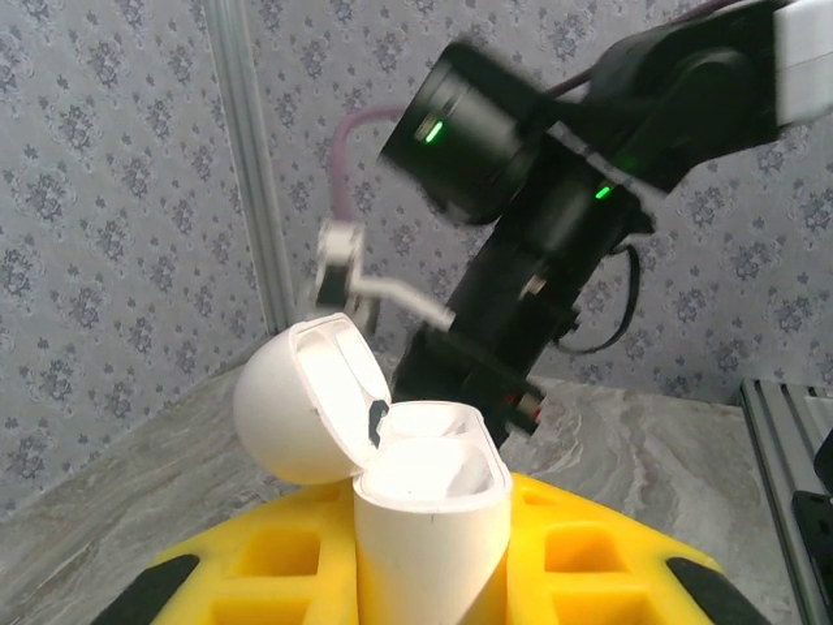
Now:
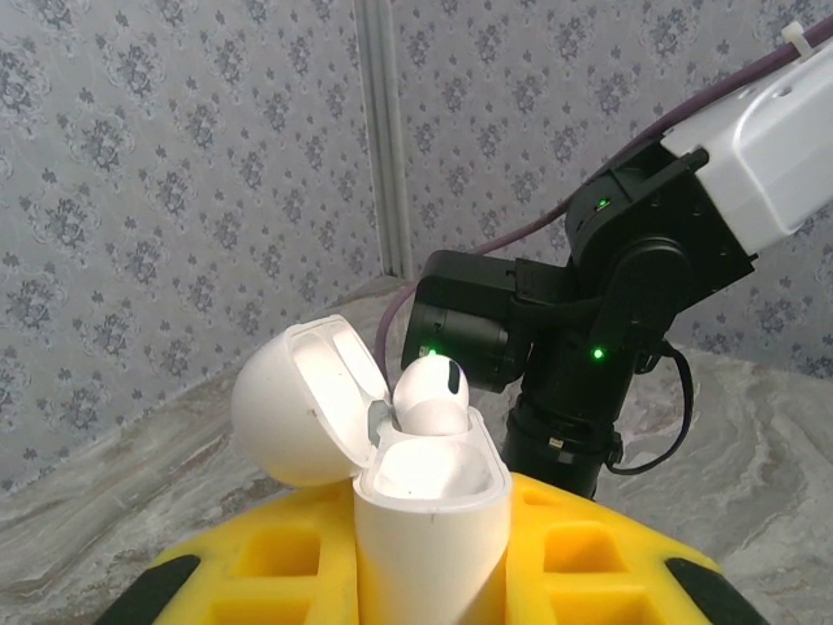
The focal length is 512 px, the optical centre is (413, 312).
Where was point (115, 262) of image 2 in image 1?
out of view
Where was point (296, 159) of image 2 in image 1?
[162, 225]
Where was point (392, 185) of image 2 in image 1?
[270, 244]
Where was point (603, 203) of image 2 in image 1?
moved
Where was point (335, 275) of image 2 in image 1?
[215, 341]
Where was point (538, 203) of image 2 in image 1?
[416, 254]
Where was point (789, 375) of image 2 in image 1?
[653, 397]
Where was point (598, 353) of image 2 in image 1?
moved
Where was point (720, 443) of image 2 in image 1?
[604, 472]
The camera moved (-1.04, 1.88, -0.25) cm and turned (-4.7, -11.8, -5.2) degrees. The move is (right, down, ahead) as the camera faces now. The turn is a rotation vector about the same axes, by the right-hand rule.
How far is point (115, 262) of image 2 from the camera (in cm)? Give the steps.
Match in image 1: out of view, so can't triangulate
Depth by eye ≈ 54.9 cm
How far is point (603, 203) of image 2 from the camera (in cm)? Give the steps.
Match in image 1: it moved, so can't triangulate
Depth by eye ≈ 21.5 cm
